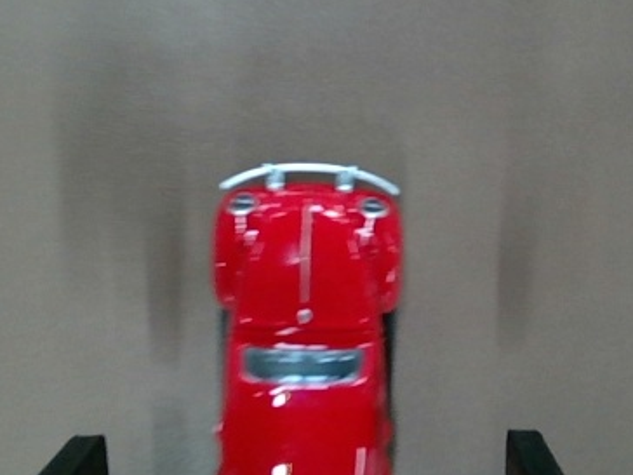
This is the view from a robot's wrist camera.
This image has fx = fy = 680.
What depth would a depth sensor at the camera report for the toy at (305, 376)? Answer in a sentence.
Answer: The distance from the camera to the toy at (305, 376) is 6.0in.
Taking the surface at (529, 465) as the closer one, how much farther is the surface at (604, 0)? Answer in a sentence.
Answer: The extra depth of the surface at (604, 0) over the surface at (529, 465) is 1.3in.
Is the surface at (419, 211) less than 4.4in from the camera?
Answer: nope
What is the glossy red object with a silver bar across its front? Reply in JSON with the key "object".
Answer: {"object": "toy car"}
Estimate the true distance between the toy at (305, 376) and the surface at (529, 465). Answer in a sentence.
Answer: The 3D distance between the toy at (305, 376) and the surface at (529, 465) comes to 2.0in.
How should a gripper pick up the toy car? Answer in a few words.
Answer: Gently grip it by both sides.
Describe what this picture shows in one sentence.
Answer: A shiny red toy car with a silver bumper sits on a plain greyish-brown surface, seen from above between the two dark tips of a gripper.
